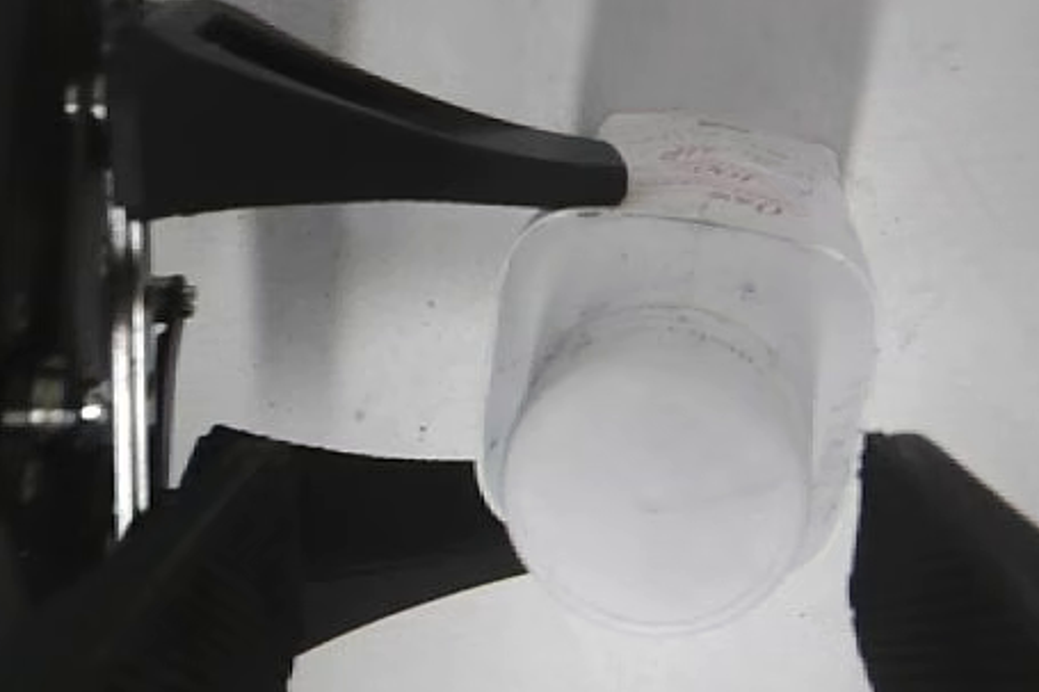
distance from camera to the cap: 5 inches
